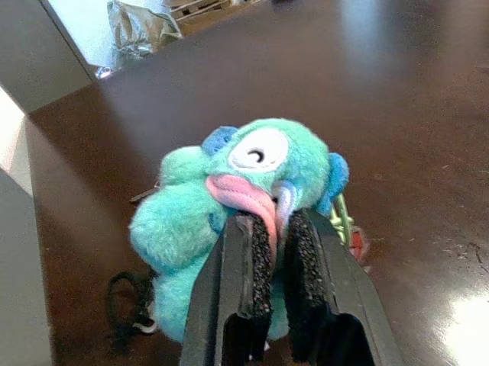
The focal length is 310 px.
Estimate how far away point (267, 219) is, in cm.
9.7
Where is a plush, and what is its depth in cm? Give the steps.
Position in the image: (267, 168)
Endpoints: (149, 265), (323, 143)
Apparent span = √((323 − 149)² + (265 − 143)²) = 213 px
Actual span ≈ 7.5 cm
Distance = focal length × actual span ÷ apparent span = 310 × 7.5 ÷ 213 = 10.9 cm
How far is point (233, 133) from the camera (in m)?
0.13
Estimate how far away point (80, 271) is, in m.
0.24
